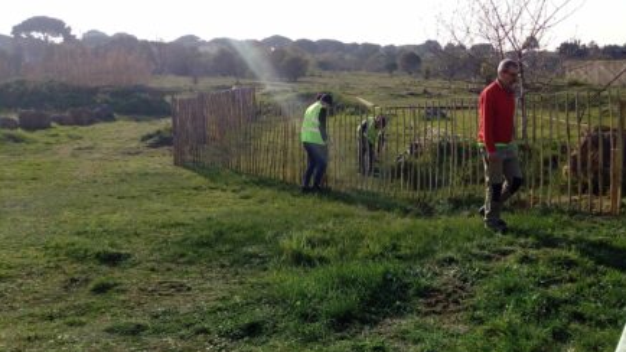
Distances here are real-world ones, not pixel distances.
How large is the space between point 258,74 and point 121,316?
180 ft

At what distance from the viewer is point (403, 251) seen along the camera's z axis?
7274mm

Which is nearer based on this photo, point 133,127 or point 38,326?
point 38,326

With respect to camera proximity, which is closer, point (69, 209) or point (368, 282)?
point (368, 282)

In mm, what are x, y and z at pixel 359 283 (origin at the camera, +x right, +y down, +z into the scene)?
(381, 871, 6165)

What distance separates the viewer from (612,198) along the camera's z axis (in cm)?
823

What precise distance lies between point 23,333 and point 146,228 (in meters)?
3.63

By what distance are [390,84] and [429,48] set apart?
1239 inches

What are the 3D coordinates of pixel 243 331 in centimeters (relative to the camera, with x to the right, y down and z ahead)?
(-52, 116, 570)

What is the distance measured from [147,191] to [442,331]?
891 centimetres

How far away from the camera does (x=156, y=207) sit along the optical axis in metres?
11.4

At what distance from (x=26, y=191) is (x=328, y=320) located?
31.5ft

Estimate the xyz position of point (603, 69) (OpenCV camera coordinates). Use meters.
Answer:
(11.21, -4.09, 28.98)

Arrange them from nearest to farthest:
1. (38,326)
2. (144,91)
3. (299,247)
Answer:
(38,326) < (299,247) < (144,91)

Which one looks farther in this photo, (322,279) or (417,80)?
(417,80)

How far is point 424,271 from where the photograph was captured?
254 inches

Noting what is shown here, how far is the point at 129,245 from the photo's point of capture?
867 cm

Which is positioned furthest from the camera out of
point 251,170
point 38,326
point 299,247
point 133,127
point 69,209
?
point 133,127

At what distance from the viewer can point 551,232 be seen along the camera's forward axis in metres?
7.29

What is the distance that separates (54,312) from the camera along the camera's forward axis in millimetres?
6496

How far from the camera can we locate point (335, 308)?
18.8 feet

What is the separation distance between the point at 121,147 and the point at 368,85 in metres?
23.6

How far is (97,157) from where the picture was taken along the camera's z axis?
19.2 m
